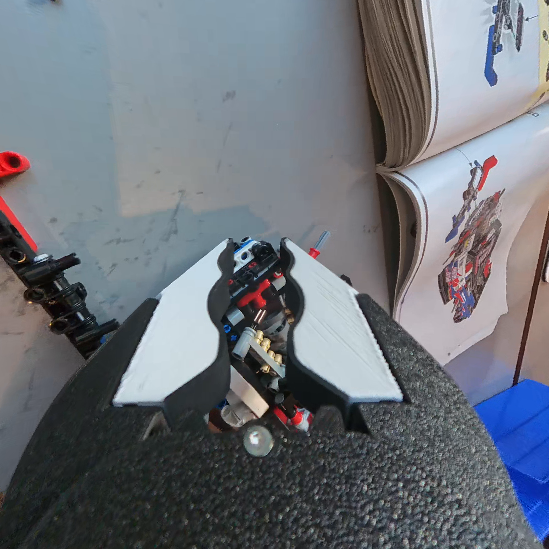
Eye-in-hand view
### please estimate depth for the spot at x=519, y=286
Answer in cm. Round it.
roughly 39 cm

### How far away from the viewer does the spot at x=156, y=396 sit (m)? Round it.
roughly 0.06 m

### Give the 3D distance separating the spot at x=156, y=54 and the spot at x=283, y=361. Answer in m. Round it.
roughly 0.17 m

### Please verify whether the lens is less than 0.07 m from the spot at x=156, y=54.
no

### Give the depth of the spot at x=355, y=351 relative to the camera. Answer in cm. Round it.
roughly 8 cm

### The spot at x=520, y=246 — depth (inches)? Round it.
roughly 14 in

